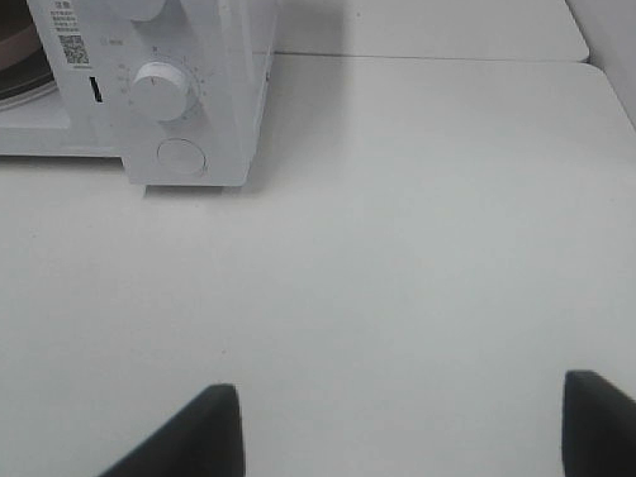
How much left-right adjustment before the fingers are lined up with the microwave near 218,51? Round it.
Left: 11 centimeters.
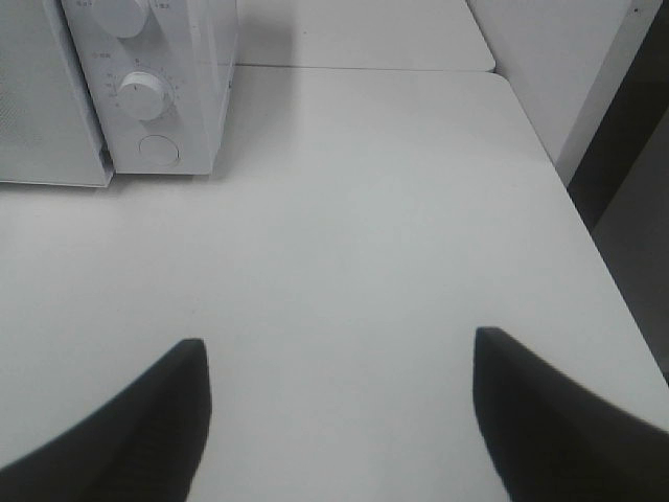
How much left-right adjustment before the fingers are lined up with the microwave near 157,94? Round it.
Left: 14 centimeters.
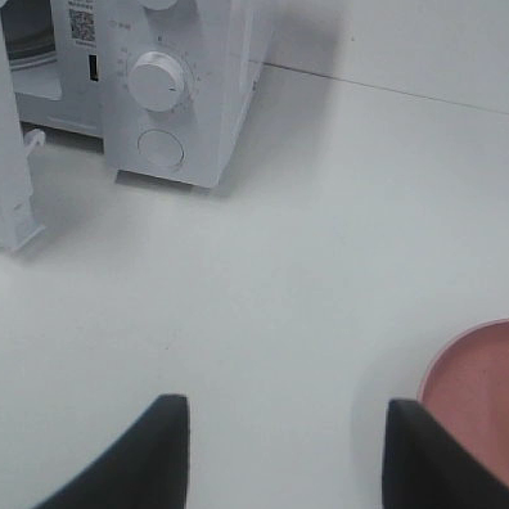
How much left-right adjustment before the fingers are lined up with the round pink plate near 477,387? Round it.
Right: 13 centimeters.
